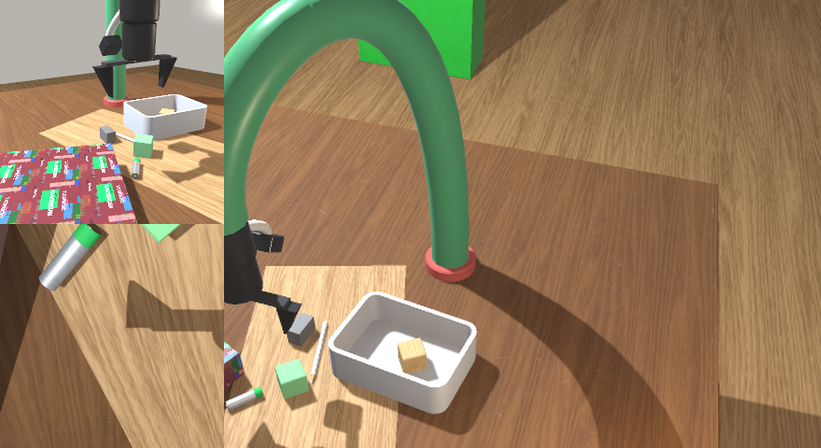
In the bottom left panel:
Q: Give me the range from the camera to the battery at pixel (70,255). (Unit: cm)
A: 20.9 cm
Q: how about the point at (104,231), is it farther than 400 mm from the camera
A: No
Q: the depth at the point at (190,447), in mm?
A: 378 mm
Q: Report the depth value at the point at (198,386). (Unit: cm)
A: 31.6 cm
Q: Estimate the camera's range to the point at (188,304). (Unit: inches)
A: 10.2 in
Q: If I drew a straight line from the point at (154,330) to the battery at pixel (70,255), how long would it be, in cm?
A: 9.7 cm
